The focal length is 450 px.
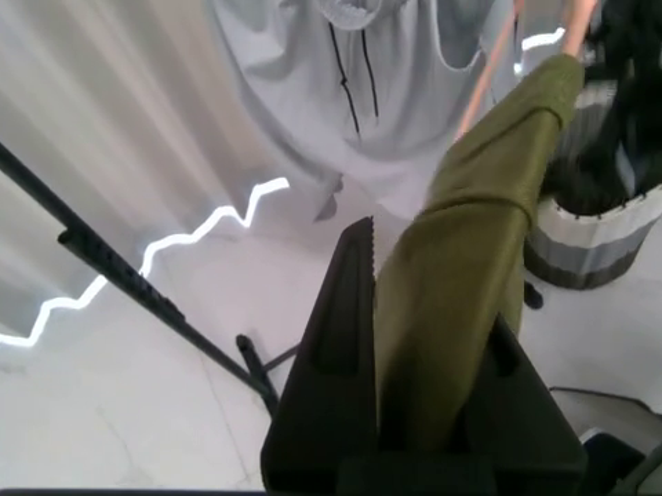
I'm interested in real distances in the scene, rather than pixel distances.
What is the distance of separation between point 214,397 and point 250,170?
764mm

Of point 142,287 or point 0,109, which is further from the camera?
point 0,109

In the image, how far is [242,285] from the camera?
4.733ft

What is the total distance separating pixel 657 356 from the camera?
103.0 cm

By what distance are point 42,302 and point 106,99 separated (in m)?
0.738

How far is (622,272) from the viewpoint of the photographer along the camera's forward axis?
112.1 cm

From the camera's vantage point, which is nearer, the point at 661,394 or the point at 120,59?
the point at 661,394

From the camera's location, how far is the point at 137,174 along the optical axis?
4.538 feet

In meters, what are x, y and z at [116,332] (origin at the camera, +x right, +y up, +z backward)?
(-0.669, -0.268, -1.443)

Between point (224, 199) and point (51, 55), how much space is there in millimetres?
649

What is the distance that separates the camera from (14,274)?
1386 millimetres

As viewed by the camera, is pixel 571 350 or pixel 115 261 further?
pixel 571 350

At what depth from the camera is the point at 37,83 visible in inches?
42.99

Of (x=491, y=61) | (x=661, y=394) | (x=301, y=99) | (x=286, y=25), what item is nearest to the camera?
(x=491, y=61)

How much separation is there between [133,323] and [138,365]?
0.156m

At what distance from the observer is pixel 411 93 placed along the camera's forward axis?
2.034ft

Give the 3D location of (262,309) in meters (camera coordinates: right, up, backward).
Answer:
(-0.203, -0.187, -1.376)

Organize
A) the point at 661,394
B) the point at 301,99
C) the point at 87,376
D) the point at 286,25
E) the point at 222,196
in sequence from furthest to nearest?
1. the point at 222,196
2. the point at 87,376
3. the point at 661,394
4. the point at 301,99
5. the point at 286,25

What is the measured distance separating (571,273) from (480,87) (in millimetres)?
681

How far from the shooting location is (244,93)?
0.703m

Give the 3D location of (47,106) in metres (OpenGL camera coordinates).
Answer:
(-0.694, 0.348, -1.138)

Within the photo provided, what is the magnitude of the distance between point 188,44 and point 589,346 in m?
1.283

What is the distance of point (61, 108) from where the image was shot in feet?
3.788
